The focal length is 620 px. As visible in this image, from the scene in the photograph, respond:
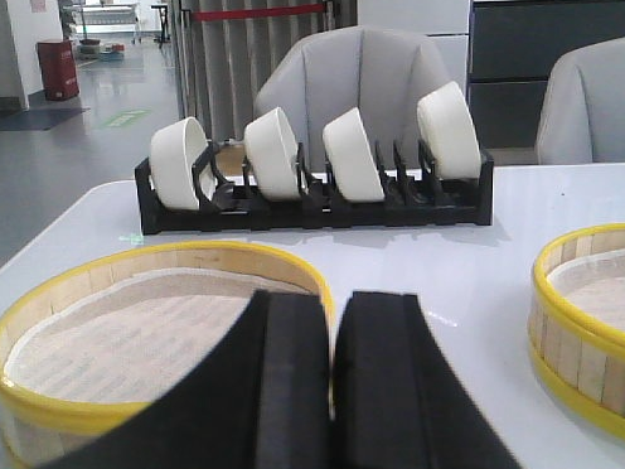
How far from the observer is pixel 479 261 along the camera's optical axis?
617mm

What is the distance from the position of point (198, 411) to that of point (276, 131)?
638mm

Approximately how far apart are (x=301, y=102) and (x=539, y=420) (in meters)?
1.214

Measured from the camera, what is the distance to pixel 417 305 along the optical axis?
0.356 feet

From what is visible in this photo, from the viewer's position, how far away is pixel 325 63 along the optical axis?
1511 millimetres

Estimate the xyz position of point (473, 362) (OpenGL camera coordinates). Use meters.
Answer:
(0.119, -0.094, -0.460)

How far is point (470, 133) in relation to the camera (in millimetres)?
670

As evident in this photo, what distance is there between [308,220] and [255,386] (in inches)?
24.51

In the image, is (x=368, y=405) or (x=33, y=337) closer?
(x=368, y=405)

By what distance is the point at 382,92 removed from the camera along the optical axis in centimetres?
149.5

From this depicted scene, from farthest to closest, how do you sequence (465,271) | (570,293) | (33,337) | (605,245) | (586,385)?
(465,271) → (605,245) → (570,293) → (33,337) → (586,385)

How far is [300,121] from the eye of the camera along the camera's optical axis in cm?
152.2

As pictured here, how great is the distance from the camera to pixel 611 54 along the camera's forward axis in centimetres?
104.5

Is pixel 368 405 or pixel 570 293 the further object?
pixel 570 293

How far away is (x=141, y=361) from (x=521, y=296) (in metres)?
0.322

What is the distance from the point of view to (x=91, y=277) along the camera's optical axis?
49.7 cm

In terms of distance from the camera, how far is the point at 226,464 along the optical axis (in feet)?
0.231

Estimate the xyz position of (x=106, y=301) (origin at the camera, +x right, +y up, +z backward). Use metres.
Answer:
(-0.163, -0.053, -0.503)

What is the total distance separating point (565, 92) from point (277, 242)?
618 mm

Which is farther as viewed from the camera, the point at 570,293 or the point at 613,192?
the point at 613,192

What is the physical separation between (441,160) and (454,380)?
623 millimetres

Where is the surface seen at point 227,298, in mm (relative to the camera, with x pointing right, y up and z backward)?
(-69, -52, -511)

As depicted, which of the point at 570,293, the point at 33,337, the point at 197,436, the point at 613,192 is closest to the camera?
the point at 197,436
